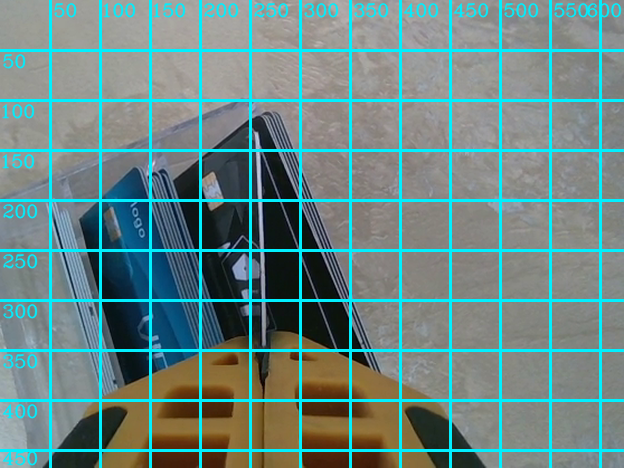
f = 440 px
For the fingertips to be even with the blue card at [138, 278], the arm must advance 4.6 cm.
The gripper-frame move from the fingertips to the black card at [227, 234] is 1.2 cm left, 0.5 cm up and 4.2 cm forward.
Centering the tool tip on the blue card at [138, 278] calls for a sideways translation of 4.2 cm left.
